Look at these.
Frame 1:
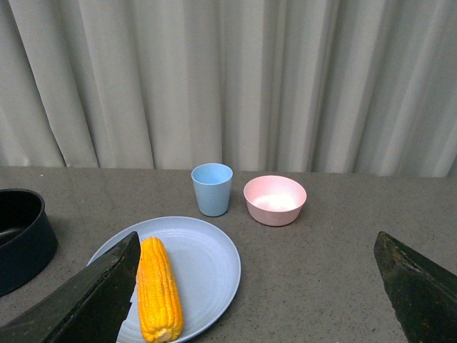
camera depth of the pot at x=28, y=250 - 16.0 inches
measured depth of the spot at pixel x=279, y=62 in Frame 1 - 24.0 inches
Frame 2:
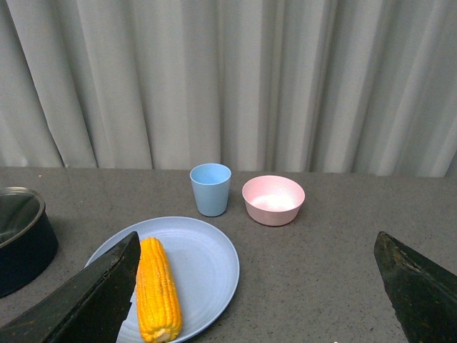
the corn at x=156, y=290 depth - 13.9 inches
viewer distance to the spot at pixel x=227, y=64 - 23.9 inches
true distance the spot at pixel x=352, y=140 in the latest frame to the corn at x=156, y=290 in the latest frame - 21.6 inches
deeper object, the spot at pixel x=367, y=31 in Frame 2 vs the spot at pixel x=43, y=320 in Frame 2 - the spot at pixel x=367, y=31 in Frame 2
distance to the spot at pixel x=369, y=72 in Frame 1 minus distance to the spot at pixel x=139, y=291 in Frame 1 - 9.1 inches
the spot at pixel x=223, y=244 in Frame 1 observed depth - 18.2 inches
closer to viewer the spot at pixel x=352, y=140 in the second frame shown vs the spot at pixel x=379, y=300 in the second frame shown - the spot at pixel x=379, y=300 in the second frame shown
